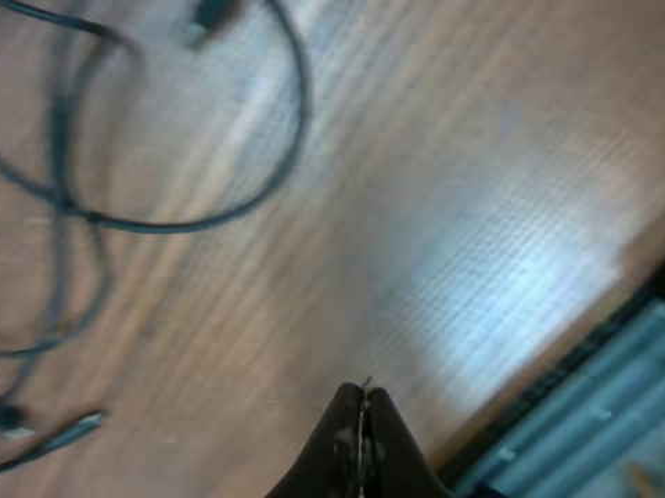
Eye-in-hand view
The depth of the point at column 511, row 180 is 20.1 centimetres.
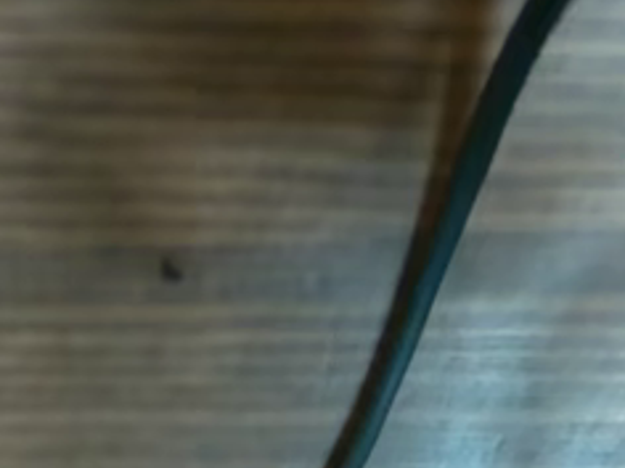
The depth of the point at column 46, row 371 is 13.3 centimetres.
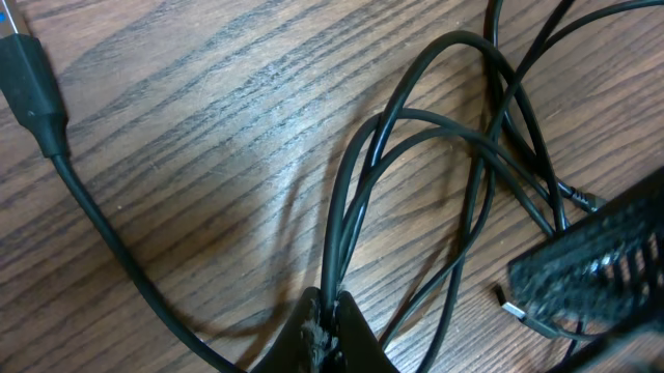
The depth of the point at column 459, row 21 is 16.0 centimetres.
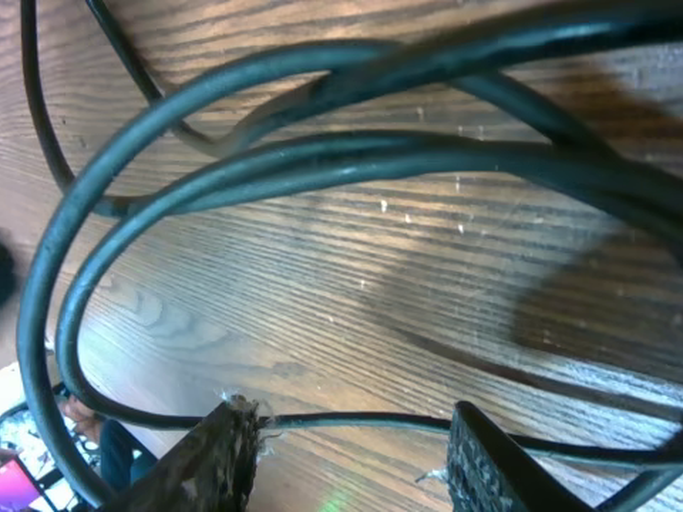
The depth of the point at column 346, row 272 is 13.1 centimetres.
